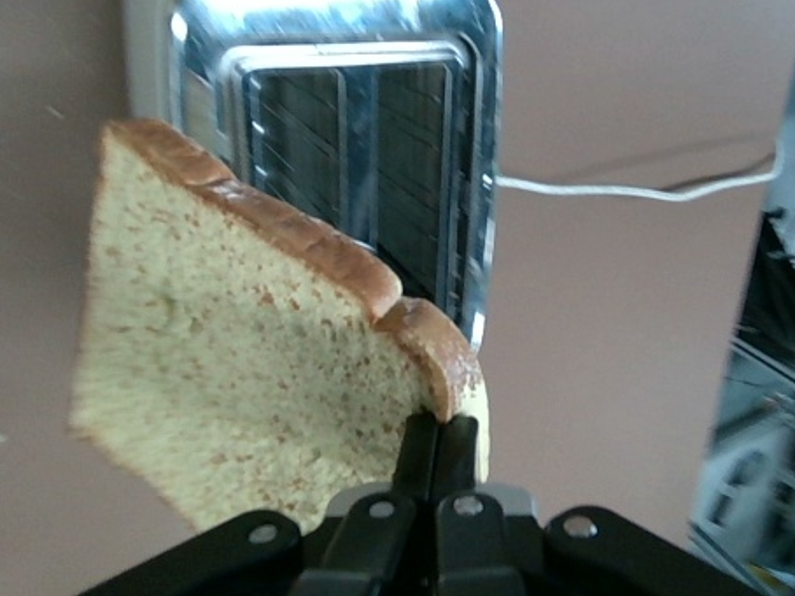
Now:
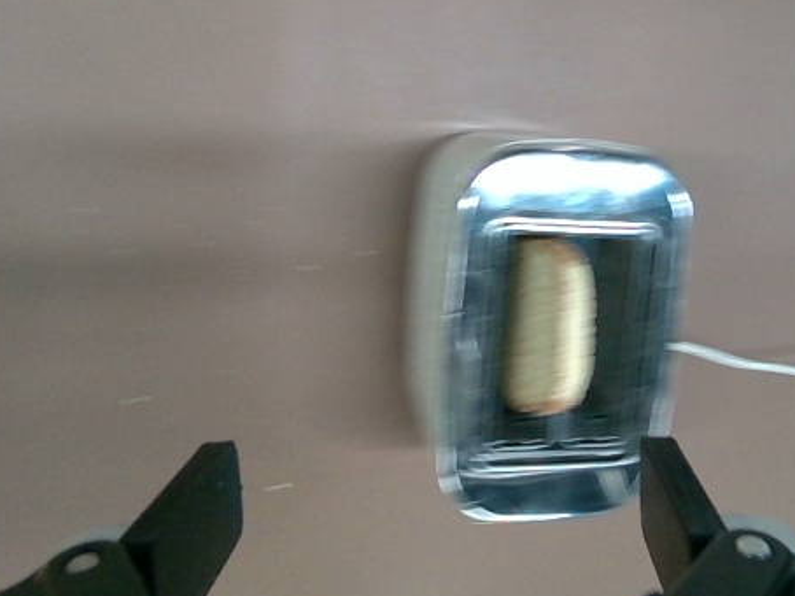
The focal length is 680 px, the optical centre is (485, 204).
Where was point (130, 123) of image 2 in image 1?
out of view
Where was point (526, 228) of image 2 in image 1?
[273, 64]
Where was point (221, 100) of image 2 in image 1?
out of view
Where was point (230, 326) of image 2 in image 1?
out of view
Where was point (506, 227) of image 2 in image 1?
[243, 63]
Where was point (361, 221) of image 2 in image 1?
[38, 65]
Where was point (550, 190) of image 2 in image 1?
[303, 4]
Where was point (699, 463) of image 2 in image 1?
[516, 297]
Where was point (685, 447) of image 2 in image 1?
[501, 284]
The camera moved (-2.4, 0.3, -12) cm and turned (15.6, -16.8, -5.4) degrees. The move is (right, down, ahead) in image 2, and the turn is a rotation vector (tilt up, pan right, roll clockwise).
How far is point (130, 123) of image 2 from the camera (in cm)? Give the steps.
In image 1: out of view, so can't triangulate
Estimated depth ≈ 51.8 cm
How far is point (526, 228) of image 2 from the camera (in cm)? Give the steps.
In image 1: (273, 64)
Lens distortion: small
Corrected for the turn = (273, 64) rotated by (-15.6, 16.8, 5.4) degrees = (486, 245)
Disparity in x = 486 - 526 = -40 px
Pixels from centre = 486 - 485 = 1 px
Depth = (focal length * move right - pixels from centre * move ahead) / disparity = (680 * (-2.4) - 1 * (-12)) / (-40) = (-1632 - (-12)) / (-40) = -1620 / (-40) = 40.5 cm
